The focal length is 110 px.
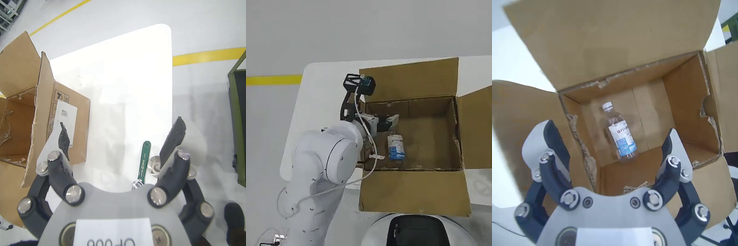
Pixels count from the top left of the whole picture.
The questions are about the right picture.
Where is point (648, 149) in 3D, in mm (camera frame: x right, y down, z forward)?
(118, 92, 389)

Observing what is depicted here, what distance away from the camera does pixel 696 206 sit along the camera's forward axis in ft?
0.226

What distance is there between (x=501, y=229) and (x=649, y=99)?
3.497 feet

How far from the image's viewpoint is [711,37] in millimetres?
391

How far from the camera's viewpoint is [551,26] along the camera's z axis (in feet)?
0.411

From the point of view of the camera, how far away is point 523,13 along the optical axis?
4.19 inches

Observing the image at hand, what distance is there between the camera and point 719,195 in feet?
0.727

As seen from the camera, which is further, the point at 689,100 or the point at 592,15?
the point at 689,100

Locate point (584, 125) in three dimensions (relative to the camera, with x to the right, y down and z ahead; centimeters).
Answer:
(-9.1, 0.7, 32.6)

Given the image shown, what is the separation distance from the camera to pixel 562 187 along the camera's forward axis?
6.7 cm

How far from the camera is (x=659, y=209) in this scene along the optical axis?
0.058 m

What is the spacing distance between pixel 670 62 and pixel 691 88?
0.093m

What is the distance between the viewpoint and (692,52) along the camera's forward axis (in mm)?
219

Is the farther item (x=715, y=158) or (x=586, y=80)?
(x=715, y=158)

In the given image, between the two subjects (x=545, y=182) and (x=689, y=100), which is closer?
(x=545, y=182)

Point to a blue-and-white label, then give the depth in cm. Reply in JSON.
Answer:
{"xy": [620, 137], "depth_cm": 30.9}

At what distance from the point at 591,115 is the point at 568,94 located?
0.154 meters

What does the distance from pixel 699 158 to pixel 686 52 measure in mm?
233
